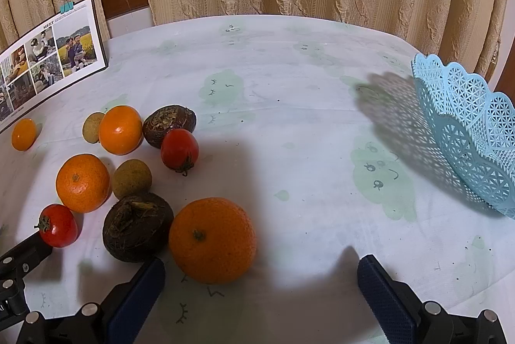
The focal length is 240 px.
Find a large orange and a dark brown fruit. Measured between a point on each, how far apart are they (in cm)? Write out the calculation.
Large orange: pixel (213, 241), depth ≈ 9.1 cm
Dark brown fruit: pixel (170, 117), depth ≈ 15.6 cm
Offset across the image ≈ 8.6 cm
Depth offset = 15.6 - 9.1 = 6.5 cm
Distance = √(offset across the image² + depth offset²) = √(8.6² + 6.5²) = 10.8 cm
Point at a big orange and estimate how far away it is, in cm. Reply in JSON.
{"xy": [121, 133], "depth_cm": 14.9}
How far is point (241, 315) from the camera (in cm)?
10.0
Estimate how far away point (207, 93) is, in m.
0.212
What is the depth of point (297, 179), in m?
0.147
